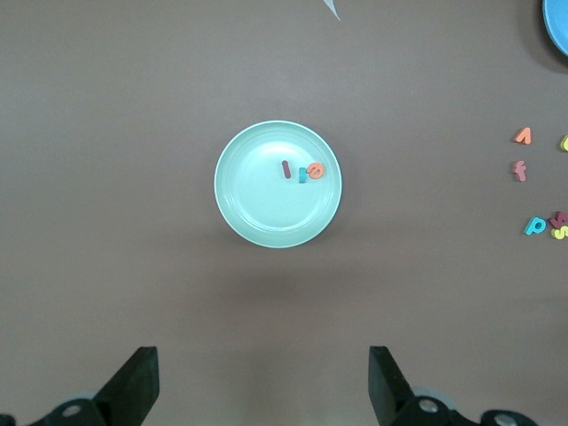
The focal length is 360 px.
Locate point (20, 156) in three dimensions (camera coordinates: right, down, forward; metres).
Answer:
(-0.425, -0.091, 0.576)

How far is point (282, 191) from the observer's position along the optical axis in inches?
22.52

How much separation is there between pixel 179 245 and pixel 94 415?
0.510m

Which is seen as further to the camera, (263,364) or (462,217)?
(263,364)

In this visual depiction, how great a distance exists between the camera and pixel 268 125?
1.777 ft

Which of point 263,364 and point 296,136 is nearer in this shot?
point 296,136

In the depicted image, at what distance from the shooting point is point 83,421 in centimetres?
9.7

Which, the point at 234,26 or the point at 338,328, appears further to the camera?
the point at 338,328

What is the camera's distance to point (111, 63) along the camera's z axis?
54.9 cm

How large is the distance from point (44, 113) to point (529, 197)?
78.9 cm

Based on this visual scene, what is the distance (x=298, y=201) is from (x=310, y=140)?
0.323ft

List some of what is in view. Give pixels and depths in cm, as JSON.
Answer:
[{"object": "green plate", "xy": [257, 215], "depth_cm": 57.9}]

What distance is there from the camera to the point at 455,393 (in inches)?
24.98

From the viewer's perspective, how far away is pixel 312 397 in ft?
2.103

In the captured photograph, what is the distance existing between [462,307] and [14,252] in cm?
77.3

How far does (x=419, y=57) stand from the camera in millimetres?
540

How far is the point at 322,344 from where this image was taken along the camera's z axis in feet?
2.042

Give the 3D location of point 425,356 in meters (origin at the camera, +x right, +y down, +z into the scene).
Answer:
(0.252, 0.255, 0.623)
